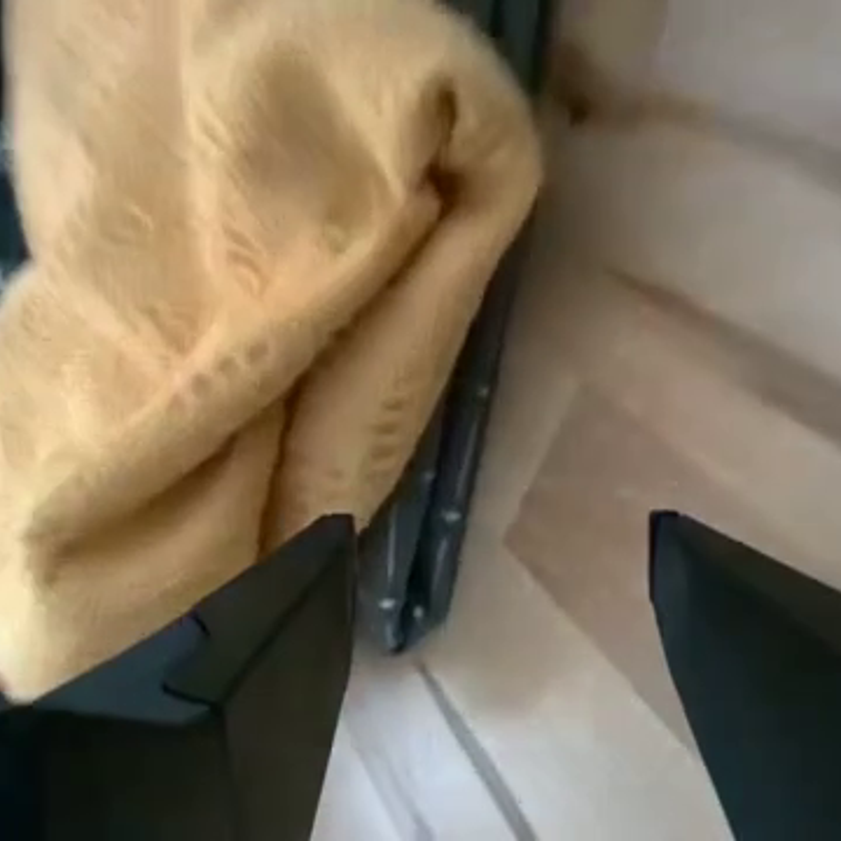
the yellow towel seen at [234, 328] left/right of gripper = left
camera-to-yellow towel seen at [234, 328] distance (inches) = 6.2
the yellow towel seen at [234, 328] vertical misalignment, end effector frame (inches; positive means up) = 0.7
